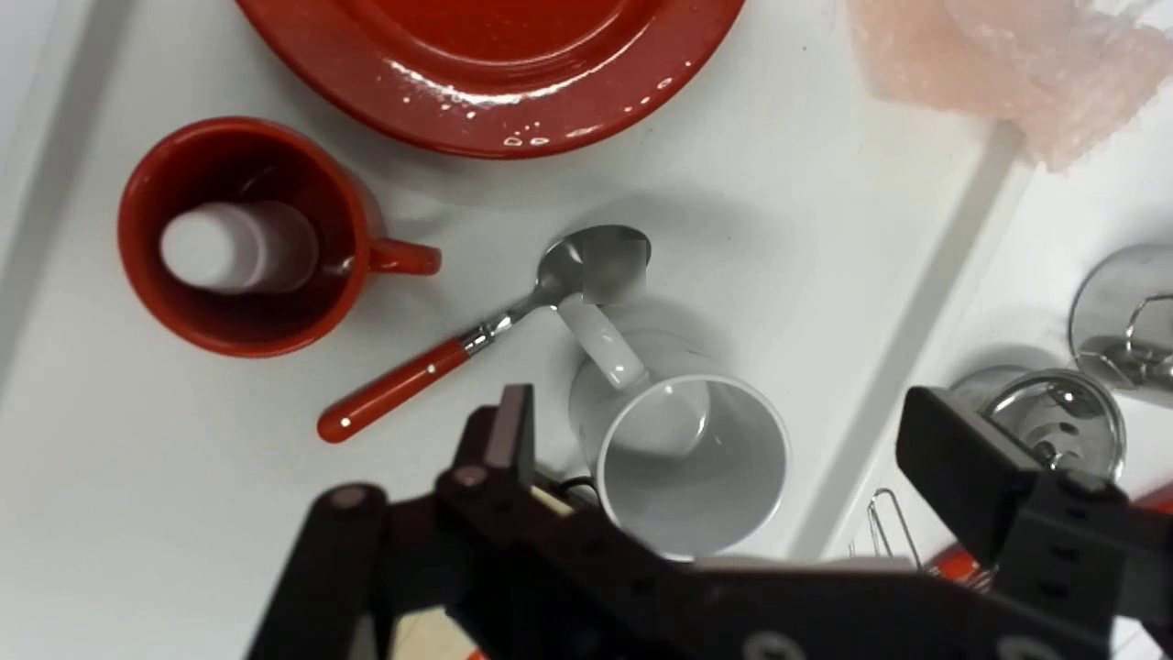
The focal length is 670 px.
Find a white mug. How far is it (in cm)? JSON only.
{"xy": [682, 432], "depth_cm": 37.6}
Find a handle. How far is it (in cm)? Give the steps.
Position in the image: (380, 397)
Endpoints: (319, 435), (461, 344)
Size in pixels = sqrt((461 - 319)^2 + (435 - 344)^2) = 169 px
Real size: about 8.4 cm
Distance from the camera = focal length * real size / size in pixels = 670 * 8.4 / 169 = 33.3 cm
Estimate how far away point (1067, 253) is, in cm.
39.3
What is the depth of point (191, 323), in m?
0.263
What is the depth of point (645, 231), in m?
0.354
